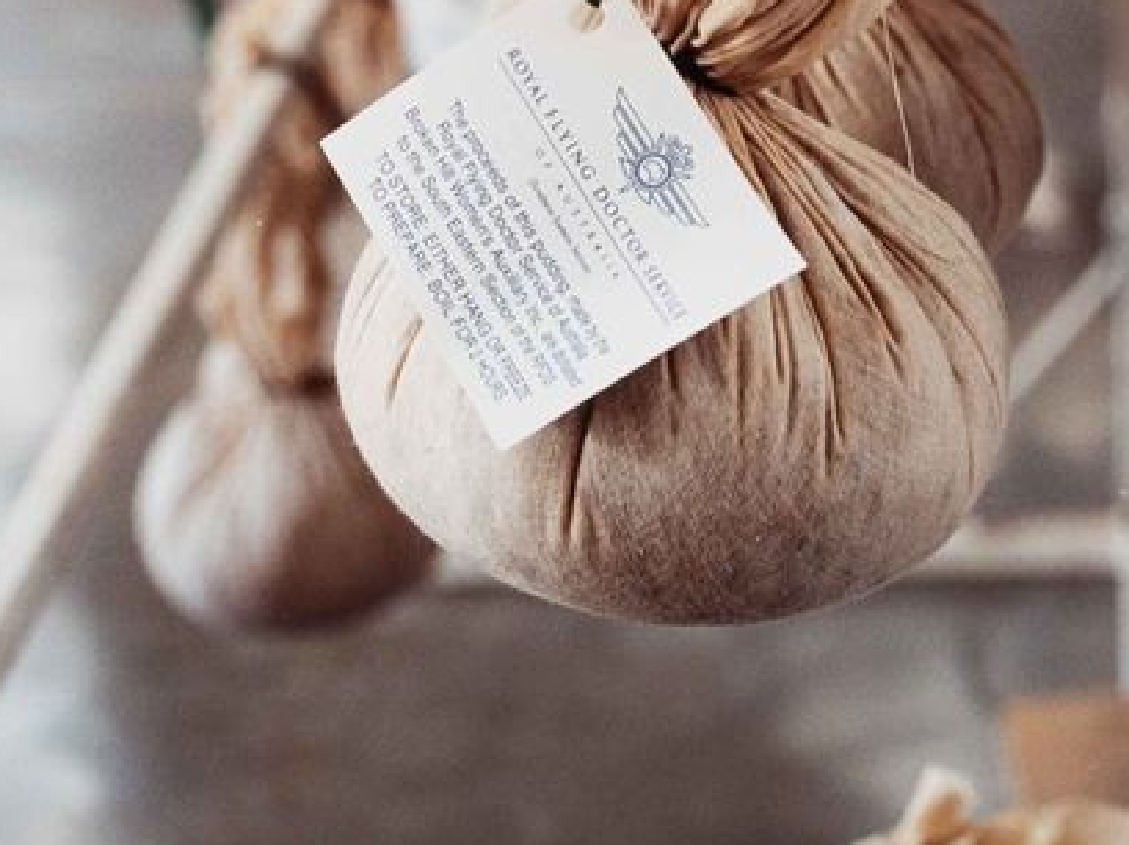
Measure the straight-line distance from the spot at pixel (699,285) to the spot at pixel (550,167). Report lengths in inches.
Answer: 1.6 inches
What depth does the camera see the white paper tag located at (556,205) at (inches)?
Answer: 36.0 inches
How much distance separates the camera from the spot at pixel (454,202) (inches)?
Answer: 36.2 inches
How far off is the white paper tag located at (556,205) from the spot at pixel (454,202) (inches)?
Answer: 0.9 inches
